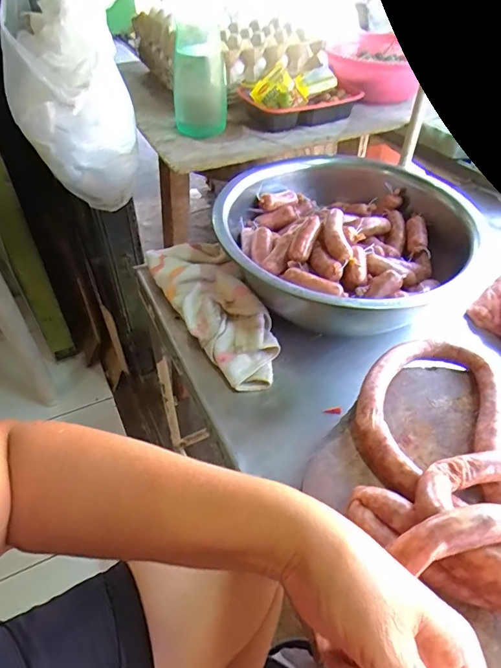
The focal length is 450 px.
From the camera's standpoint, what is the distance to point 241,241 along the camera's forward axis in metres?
0.712

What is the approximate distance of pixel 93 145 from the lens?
2.386 ft

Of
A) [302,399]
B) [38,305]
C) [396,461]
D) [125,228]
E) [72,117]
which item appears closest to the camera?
[396,461]

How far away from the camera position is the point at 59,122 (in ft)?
2.308

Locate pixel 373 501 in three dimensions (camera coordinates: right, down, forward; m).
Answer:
(0.095, 0.129, 0.347)

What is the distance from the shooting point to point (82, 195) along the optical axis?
2.691 ft

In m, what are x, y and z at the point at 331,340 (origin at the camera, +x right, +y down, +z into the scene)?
(0.116, 0.009, 0.650)

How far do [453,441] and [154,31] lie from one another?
3.107 feet

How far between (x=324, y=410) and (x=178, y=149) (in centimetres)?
48.0

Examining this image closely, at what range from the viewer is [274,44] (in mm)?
842

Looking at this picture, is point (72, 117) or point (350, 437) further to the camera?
point (72, 117)

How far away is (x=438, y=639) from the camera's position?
0.687 ft

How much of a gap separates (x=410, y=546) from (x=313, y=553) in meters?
0.092

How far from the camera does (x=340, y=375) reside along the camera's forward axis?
612 millimetres

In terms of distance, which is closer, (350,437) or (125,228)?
(350,437)

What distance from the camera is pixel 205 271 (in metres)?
0.655

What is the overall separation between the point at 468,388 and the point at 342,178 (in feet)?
1.550

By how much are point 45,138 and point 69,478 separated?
632 mm

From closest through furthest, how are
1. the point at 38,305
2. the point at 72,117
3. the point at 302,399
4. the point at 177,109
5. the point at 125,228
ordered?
the point at 302,399
the point at 72,117
the point at 177,109
the point at 125,228
the point at 38,305

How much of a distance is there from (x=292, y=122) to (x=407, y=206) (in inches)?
9.92

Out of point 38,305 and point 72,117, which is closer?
point 72,117

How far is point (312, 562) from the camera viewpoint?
22.4 centimetres

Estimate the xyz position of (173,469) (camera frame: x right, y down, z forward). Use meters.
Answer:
(-0.048, 0.084, 0.280)
